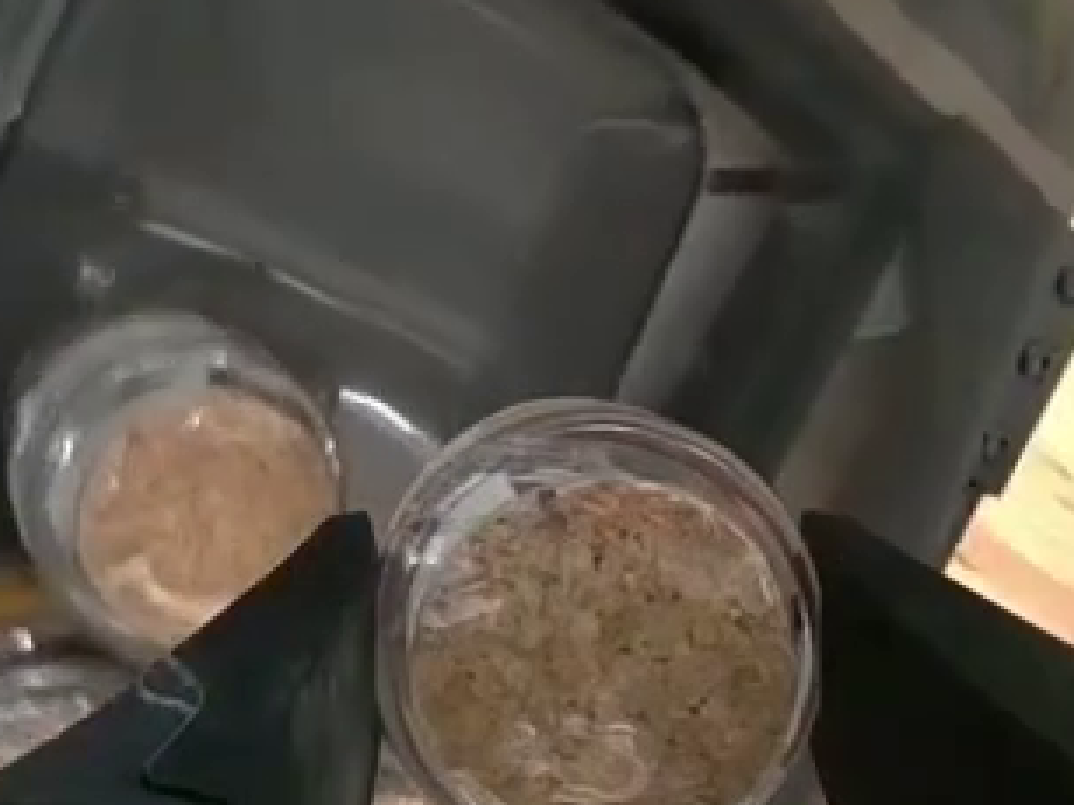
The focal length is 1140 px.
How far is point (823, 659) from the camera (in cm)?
9.4
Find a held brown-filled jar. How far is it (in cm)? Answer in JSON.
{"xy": [596, 677], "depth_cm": 8.8}
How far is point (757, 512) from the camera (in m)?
0.092
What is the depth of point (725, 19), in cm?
21.7
